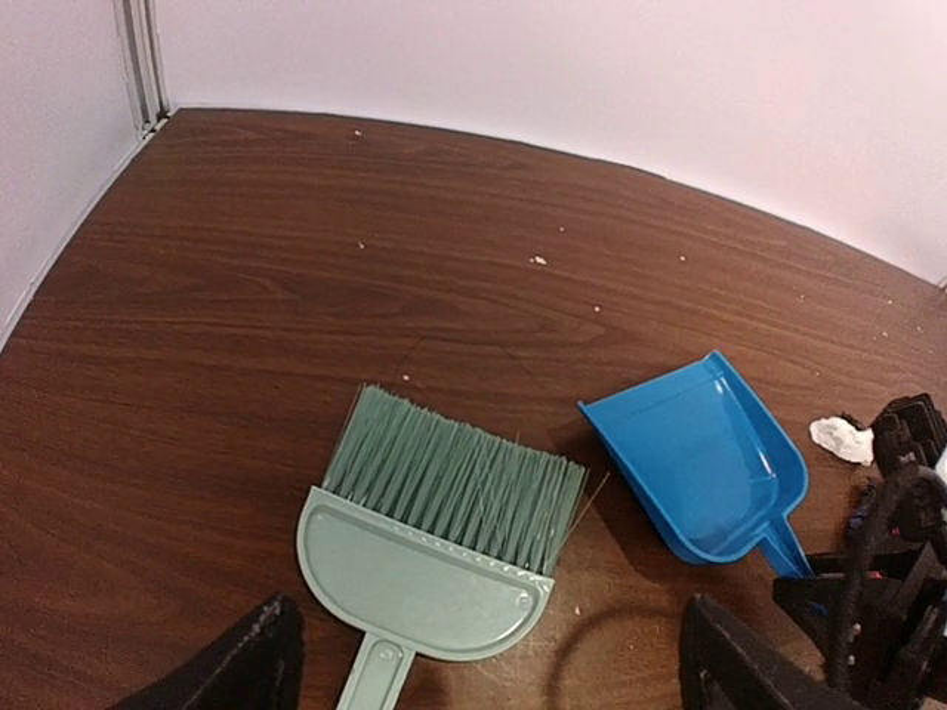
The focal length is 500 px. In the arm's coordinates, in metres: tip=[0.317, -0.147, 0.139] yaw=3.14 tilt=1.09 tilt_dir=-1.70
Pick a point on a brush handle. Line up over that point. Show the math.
Brush handle: at (382, 661)
Going straight down, the gripper lands at: (424, 661)
Gap right in the picture ≈ -0.019 m
Gap up in the picture ≈ -0.002 m
Picture right, in the arm's axes = (cos(yaw), sin(yaw)) = (cos(3.14), sin(3.14)) = (-1.000, 0.002)
Picture up, in the arm's axes = (-sin(yaw), cos(yaw)) = (-0.002, -1.000)
Move = gap right × picture right + gap up × picture up = -0.019 × (-1.000, 0.002) + (-0.002) × (-0.002, -1.000) = (0.019, 0.002) m
Target = tip + move = (0.317, -0.147) + (0.019, 0.002) = (0.336, -0.145) m
Length of the move = √(0.019² + 0.002²) = 0.019 m
Lined up already (within 0.02 m)? 0.019 < 0.02, so yes
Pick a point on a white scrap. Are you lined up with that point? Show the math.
White scrap: at (833, 432)
Going straight down, the gripper lands at: (424, 661)
Gap right in the picture ≈ 0.289 m
Gap up in the picture ≈ 0.136 m
Picture right, in the arm's axes = (cos(yaw), sin(yaw)) = (cos(3.14), sin(3.14)) = (-1.000, 0.002)
Picture up, in the arm's axes = (-sin(yaw), cos(yaw)) = (-0.002, -1.000)
Move = gap right × picture right + gap up × picture up = 0.289 × (-1.000, 0.002) + 0.136 × (-0.002, -1.000) = (-0.289, -0.135) m
Target = tip + move = (0.317, -0.147) + (-0.289, -0.135) = (0.028, -0.282) m
Length of the move = √((-0.289)² + (-0.135)²) = 0.319 m
Lined up (within 0.02 m)? 0.319 ≥ 0.02, so no
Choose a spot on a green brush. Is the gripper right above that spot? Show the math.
Green brush: at (435, 524)
Going straight down, the gripper lands at: (424, 661)
Gap right in the picture ≈ 0.001 m
Gap up in the picture ≈ 0.063 m
Picture right, in the arm's axes = (cos(yaw), sin(yaw)) = (cos(3.14), sin(3.14)) = (-1.000, 0.002)
Picture up, in the arm's axes = (-sin(yaw), cos(yaw)) = (-0.002, -1.000)
Move = gap right × picture right + gap up × picture up = 0.001 × (-1.000, 0.002) + 0.063 × (-0.002, -1.000) = (-0.001, -0.063) m
Target = tip + move = (0.317, -0.147) + (-0.001, -0.063) = (0.316, -0.210) m
Length of the move = √((-0.001)² + (-0.063)²) = 0.063 m
Lined up (within 0.02 m)? 0.063 ≥ 0.02, so no
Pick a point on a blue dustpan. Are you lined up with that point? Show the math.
Blue dustpan: at (718, 477)
Going straight down, the gripper lands at: (424, 661)
Gap right in the picture ≈ 0.161 m
Gap up in the picture ≈ 0.096 m
Picture right, in the arm's axes = (cos(yaw), sin(yaw)) = (cos(3.14), sin(3.14)) = (-1.000, 0.002)
Picture up, in the arm's axes = (-sin(yaw), cos(yaw)) = (-0.002, -1.000)
Move = gap right × picture right + gap up × picture up = 0.161 × (-1.000, 0.002) + 0.096 × (-0.002, -1.000) = (-0.161, -0.096) m
Target = tip + move = (0.317, -0.147) + (-0.161, -0.096) = (0.156, -0.243) m
Length of the move = √((-0.161)² + (-0.096)²) = 0.187 m
Lined up (within 0.02 m)? 0.187 ≥ 0.02, so no
